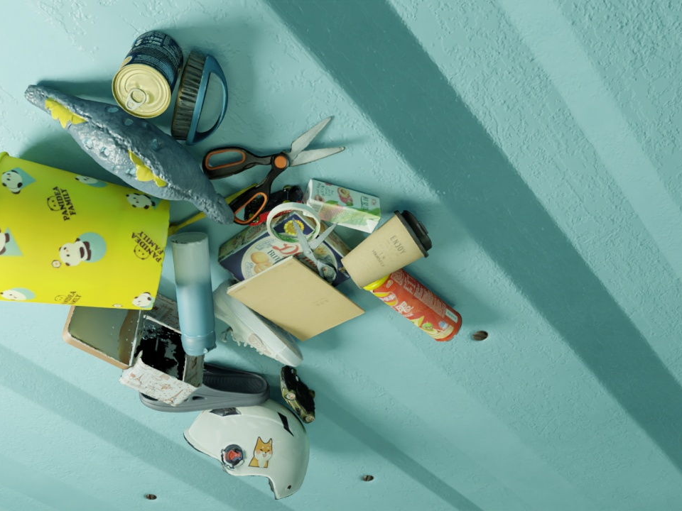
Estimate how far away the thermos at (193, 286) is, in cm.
113.8
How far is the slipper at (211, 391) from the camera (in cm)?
134.2
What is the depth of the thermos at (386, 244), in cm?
108.1
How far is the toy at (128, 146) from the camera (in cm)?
94.2
